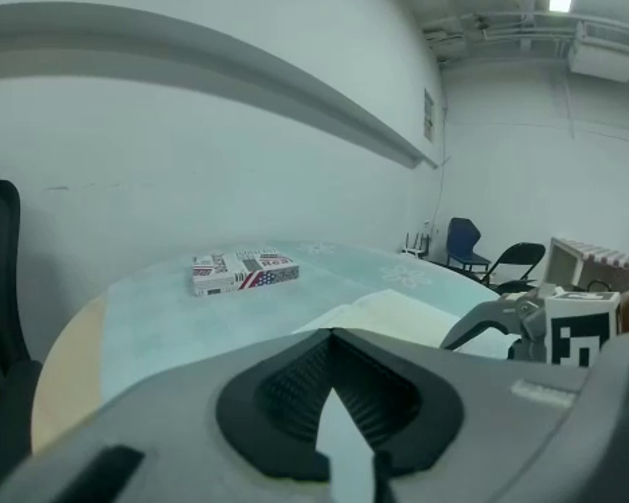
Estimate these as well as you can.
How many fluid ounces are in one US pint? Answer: There are 16 US fluid ounces in one US pint.
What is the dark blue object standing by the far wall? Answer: It is a chair.
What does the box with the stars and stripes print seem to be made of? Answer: Thin cardboard
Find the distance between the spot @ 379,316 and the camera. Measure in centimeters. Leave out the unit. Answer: 36.6
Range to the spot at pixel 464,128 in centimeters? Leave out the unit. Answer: 197.8
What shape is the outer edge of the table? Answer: The table's edge is curved and rounded.
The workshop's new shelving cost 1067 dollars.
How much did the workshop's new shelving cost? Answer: The new shelving cost 1067 dollars.
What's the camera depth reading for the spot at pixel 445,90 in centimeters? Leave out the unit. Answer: 198.0
